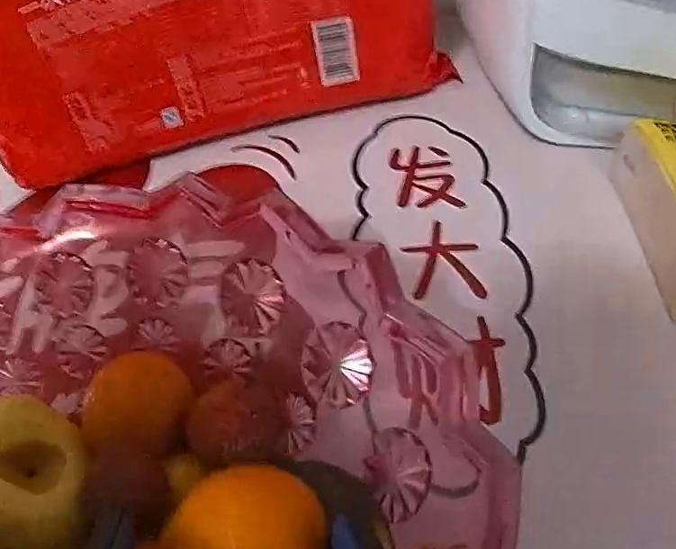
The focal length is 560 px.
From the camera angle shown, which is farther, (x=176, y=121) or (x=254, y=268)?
(x=176, y=121)

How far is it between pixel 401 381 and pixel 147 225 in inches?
4.53

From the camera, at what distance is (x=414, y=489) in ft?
0.50

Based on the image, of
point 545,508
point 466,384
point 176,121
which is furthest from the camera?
point 176,121

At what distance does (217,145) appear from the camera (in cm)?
32.5

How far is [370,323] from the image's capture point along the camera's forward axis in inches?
6.98

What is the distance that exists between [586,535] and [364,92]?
264 mm

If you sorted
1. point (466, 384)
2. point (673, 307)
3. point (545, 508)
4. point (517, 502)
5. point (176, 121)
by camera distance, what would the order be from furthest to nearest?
point (176, 121)
point (673, 307)
point (545, 508)
point (466, 384)
point (517, 502)

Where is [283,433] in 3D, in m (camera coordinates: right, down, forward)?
(-0.018, 0.056, 0.187)

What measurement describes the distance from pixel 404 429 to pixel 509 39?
22.3cm

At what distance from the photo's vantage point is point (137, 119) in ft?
0.96

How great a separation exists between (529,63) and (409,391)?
7.78 inches

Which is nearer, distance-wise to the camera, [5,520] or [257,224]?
[5,520]

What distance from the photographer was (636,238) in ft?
0.89

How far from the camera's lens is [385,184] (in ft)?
0.97

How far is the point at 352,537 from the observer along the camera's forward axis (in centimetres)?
10.0

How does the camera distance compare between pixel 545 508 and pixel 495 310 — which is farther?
pixel 495 310

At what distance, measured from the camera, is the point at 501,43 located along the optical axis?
28.8 cm

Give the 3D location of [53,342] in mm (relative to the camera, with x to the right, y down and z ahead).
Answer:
(-123, 27, 215)

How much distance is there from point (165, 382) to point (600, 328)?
0.19 metres

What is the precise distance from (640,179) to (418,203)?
0.12m

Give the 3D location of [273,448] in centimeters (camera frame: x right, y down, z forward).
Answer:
(-2.1, 5.8, 17.7)

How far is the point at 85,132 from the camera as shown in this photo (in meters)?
0.29
